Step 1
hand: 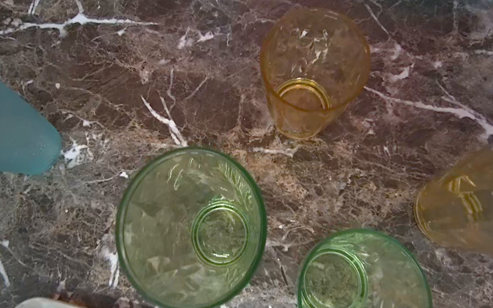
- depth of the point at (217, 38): 34.9cm
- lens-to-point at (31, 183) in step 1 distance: 31.1cm
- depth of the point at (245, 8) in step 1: 35.8cm
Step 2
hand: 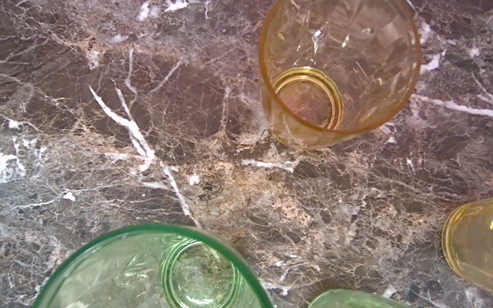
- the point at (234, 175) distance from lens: 23.5cm
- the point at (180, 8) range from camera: 25.8cm
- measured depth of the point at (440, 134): 24.7cm
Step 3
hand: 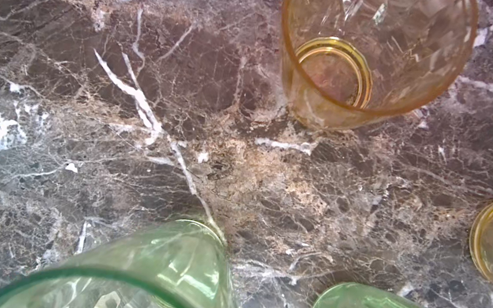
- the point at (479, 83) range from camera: 22.6cm
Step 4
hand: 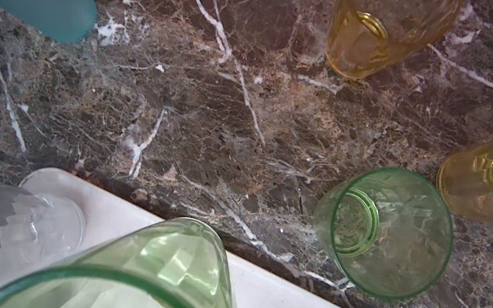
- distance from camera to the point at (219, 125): 29.6cm
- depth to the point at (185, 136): 29.3cm
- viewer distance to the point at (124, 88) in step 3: 22.4cm
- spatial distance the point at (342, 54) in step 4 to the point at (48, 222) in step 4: 27.4cm
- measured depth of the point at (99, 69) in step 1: 34.4cm
